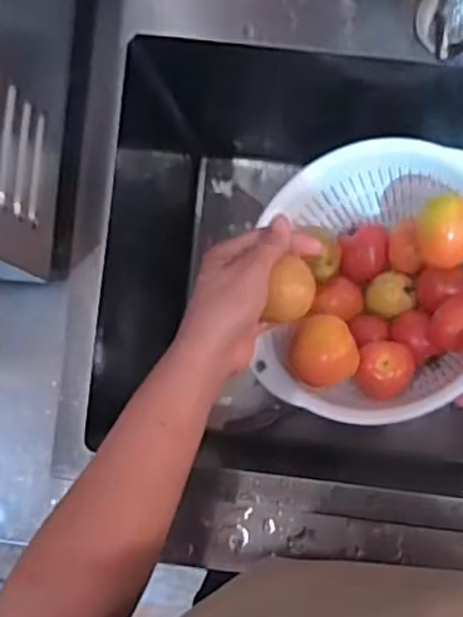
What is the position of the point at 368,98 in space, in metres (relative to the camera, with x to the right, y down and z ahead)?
(0.147, -0.216, 0.777)

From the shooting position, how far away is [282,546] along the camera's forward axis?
0.48m

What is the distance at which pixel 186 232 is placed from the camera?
0.72 m

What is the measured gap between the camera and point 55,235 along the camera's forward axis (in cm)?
53.4

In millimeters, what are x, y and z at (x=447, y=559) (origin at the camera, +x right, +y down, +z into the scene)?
(150, 174, 459)

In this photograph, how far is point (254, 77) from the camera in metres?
0.78

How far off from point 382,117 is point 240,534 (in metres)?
0.49

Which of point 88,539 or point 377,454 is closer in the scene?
point 88,539

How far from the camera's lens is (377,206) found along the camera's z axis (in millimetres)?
646

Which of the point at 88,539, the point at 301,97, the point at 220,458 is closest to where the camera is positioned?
the point at 88,539

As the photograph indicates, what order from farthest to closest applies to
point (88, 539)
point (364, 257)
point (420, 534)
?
1. point (364, 257)
2. point (420, 534)
3. point (88, 539)

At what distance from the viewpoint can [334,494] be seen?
0.49 m

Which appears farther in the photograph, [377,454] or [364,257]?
[377,454]

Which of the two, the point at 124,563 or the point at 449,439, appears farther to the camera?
the point at 449,439

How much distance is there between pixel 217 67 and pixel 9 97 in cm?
35.4

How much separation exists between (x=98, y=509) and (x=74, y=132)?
0.29m

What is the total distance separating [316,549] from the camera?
481mm

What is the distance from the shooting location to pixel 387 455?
0.77m

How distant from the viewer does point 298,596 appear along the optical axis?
28.2 cm

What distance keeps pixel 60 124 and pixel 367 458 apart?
18.42 inches

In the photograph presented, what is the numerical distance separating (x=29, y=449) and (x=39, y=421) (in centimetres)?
2.2

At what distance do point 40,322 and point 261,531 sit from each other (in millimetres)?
224

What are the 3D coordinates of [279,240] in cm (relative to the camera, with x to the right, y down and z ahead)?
(3.3, -4.3, 48.3)
